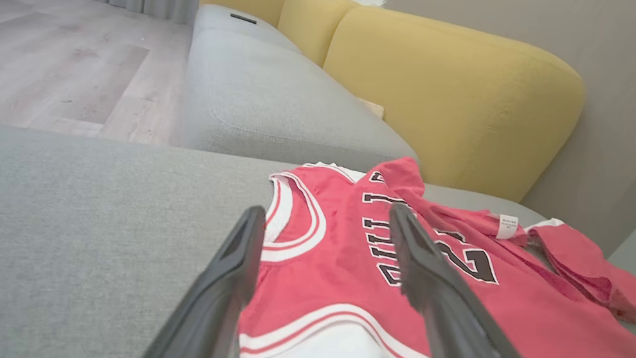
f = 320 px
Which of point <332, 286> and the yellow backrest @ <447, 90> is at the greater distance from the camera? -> The yellow backrest @ <447, 90>
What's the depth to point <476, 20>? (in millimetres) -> About 1175 millimetres
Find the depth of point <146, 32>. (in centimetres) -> About 245.0 centimetres
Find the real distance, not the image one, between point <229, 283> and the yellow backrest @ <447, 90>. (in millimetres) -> About 886 millimetres
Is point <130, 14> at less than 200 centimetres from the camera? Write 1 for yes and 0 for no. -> 0
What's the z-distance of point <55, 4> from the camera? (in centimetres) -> About 231.4 centimetres
